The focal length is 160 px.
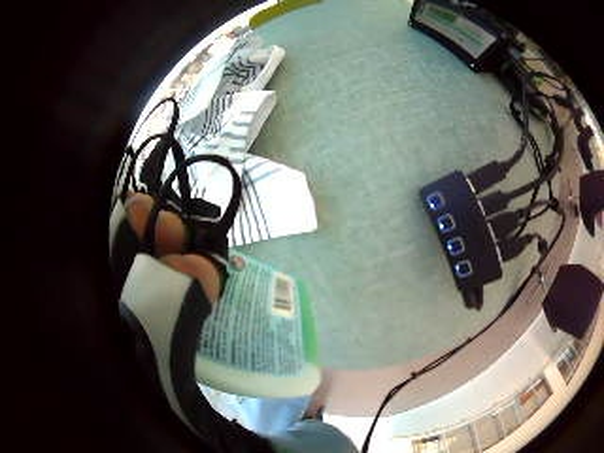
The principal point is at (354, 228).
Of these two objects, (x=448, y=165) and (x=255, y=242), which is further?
(x=255, y=242)

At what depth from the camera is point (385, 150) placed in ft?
0.382

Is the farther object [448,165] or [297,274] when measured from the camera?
[297,274]

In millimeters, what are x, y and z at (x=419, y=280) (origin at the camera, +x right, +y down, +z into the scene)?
(64, 50, 136)

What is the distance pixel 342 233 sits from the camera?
13.9 centimetres

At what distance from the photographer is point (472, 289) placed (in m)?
0.093

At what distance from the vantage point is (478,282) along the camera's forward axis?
8.9 centimetres

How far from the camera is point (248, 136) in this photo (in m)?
0.100

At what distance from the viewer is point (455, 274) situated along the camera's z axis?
100mm

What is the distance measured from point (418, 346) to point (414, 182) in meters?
0.208

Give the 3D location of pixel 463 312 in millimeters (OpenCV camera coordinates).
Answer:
(131, 101, 136)

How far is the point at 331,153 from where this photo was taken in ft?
0.410

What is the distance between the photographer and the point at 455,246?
0.324 ft

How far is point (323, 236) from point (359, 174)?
0.213 ft

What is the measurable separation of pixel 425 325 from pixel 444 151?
0.186 metres

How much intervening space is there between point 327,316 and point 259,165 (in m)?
0.180

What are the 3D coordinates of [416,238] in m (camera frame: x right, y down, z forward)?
(0.054, 0.009, 0.128)

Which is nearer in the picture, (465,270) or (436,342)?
(465,270)

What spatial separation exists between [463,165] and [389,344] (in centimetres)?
22.3

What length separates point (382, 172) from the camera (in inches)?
4.79

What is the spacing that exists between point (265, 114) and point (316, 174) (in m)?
0.089
